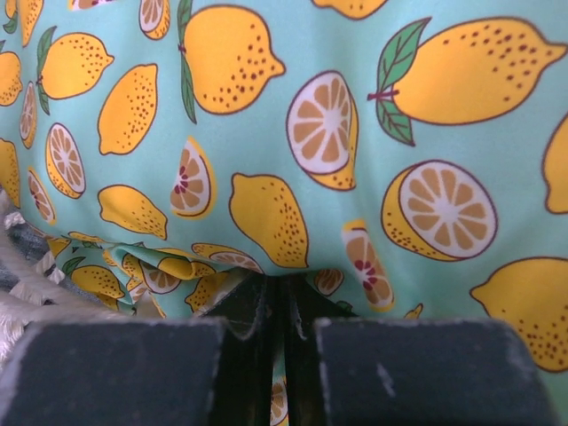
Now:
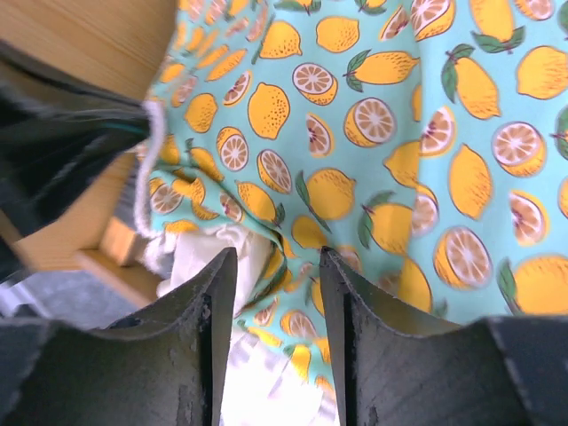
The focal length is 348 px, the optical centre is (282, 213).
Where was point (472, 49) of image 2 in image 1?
out of view
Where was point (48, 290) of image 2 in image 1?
out of view
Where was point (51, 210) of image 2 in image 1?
moved
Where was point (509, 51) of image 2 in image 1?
out of view
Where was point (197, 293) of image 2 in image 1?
on the gripper
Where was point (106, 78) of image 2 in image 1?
out of view
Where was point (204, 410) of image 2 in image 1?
on the gripper
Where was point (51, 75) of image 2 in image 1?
out of view
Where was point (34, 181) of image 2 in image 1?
out of view
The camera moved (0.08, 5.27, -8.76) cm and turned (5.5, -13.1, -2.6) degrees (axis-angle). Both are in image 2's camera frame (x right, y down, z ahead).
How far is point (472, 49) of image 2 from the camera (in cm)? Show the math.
Match in image 1: out of view, so can't triangulate
Depth ~ 12.6 cm
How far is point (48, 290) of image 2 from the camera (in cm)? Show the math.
Match in image 1: out of view, so can't triangulate
Depth ~ 45.6 cm
